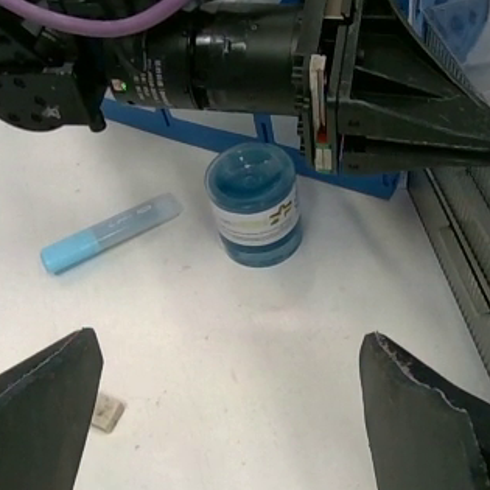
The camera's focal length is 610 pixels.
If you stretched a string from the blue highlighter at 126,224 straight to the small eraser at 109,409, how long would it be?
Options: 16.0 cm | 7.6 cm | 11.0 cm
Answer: 16.0 cm
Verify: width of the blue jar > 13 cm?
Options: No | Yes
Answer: No
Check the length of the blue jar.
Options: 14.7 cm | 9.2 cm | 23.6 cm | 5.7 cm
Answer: 9.2 cm
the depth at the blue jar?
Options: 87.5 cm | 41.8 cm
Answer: 41.8 cm
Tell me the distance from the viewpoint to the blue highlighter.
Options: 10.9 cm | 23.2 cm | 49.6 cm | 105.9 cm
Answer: 49.6 cm
